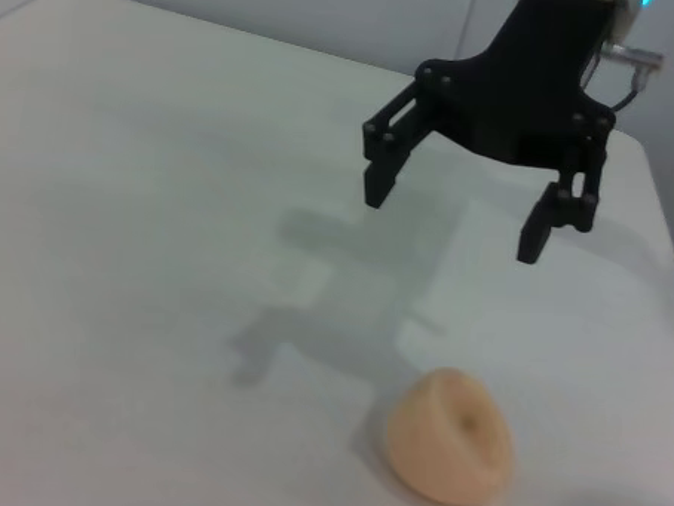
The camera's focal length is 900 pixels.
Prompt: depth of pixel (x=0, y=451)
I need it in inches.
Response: Approximately 15.3 in.

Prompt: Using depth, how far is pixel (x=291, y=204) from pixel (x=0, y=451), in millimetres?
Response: Roughly 289 mm.

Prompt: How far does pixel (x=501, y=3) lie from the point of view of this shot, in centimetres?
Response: Close to 89.3 cm.

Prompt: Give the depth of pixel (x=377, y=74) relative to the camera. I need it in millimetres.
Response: Looks like 882 mm.

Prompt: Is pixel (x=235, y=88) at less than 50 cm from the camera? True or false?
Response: False.

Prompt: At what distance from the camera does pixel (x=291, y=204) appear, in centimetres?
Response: 62.5 cm.

